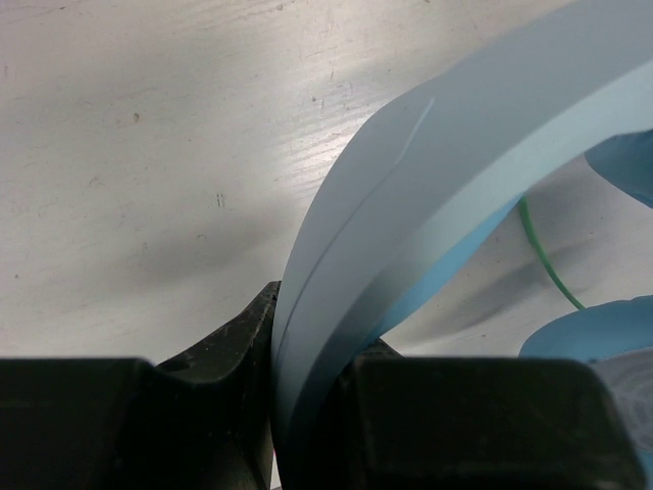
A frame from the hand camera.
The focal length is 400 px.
the ear cup at (597, 327) range from camera = 15 cm
further back: the spot at pixel (191, 130) or the spot at pixel (344, 333) = the spot at pixel (191, 130)
real distance the ear cup at (597, 327) to the headband at (429, 174) = 13 cm
the headband at (429, 174) distance to camera = 6 cm
distance between the spot at pixel (54, 144) and the spot at pixel (344, 333) = 14 cm
